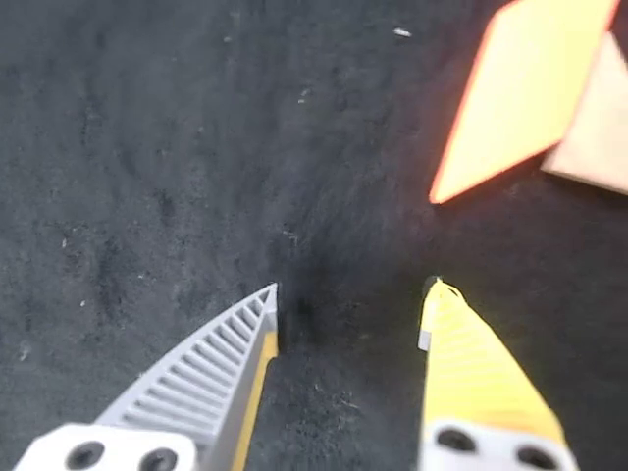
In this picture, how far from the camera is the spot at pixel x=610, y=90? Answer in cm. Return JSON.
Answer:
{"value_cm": 10.5}
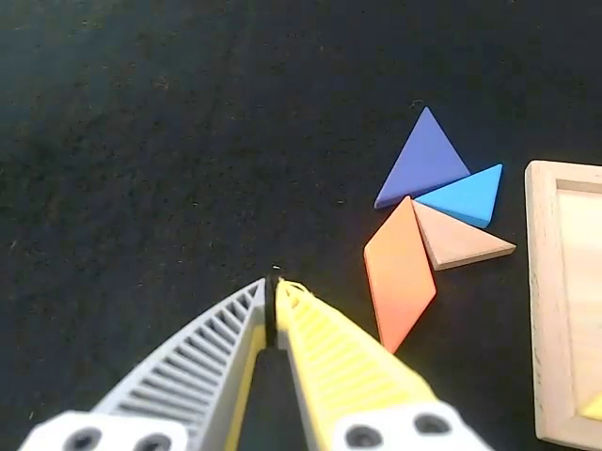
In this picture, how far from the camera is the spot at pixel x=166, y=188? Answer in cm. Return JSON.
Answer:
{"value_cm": 21.6}
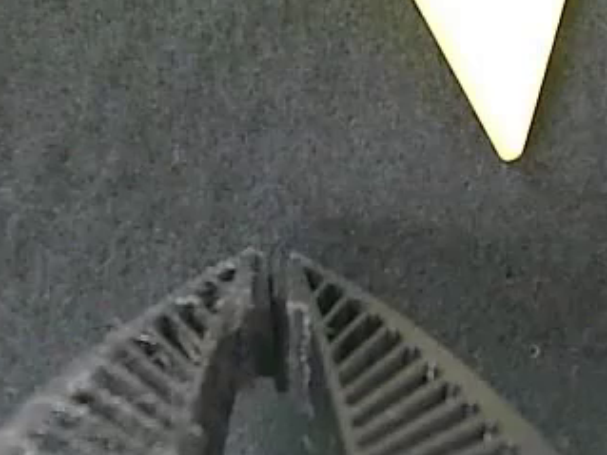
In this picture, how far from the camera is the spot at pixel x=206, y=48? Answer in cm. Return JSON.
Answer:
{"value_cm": 13.9}
